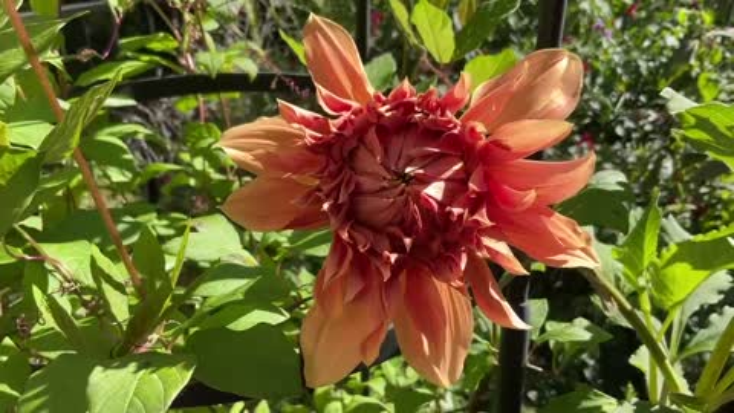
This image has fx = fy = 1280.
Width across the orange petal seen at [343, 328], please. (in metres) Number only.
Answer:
0.032
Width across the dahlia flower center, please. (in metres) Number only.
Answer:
0.062
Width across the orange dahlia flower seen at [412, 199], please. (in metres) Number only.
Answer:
0.153
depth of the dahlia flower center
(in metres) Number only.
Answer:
0.519
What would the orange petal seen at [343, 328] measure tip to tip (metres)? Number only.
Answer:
0.053
